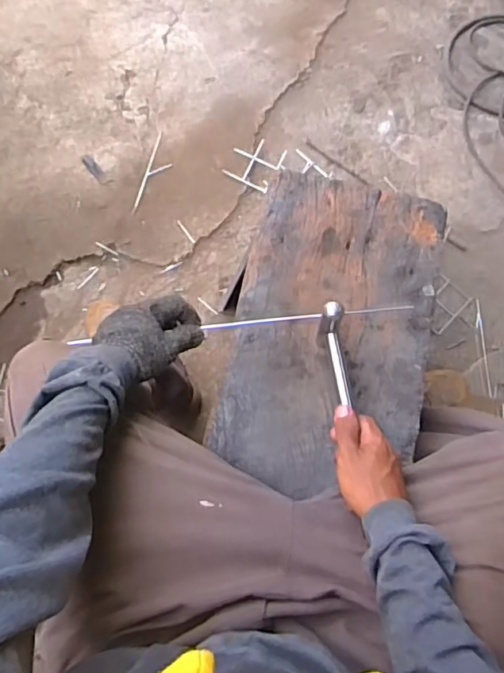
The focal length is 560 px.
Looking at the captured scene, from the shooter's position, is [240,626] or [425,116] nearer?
[240,626]

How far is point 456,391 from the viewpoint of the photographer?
3.398 ft

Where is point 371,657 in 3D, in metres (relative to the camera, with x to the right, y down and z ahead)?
(0.106, 0.285, 0.497)

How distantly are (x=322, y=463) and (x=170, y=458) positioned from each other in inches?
7.62

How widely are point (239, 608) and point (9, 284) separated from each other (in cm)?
86.9

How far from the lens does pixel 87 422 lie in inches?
18.83

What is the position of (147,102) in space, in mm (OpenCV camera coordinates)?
(-240, -534, 1264)

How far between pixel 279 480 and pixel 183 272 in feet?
2.007

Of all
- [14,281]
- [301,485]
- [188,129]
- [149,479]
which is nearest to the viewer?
[149,479]

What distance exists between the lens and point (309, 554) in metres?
0.543

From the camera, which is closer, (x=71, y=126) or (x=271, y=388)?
(x=271, y=388)

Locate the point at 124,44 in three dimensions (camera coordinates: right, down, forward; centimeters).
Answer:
(-30.4, -69.2, 131.1)

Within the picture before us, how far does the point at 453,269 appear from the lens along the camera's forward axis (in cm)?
120.0

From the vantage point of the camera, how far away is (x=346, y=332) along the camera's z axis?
706 millimetres

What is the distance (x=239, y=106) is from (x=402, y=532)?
105.9cm

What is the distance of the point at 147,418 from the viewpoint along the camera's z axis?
1.991 ft

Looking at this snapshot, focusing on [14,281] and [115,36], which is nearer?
[14,281]

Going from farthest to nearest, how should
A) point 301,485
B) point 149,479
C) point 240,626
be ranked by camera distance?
1. point 301,485
2. point 149,479
3. point 240,626

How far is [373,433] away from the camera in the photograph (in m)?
0.589

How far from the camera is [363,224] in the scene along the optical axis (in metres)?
0.752

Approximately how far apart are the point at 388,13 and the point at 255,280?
1.028m

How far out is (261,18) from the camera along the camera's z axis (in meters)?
1.342

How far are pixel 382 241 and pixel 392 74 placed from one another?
2.478 ft
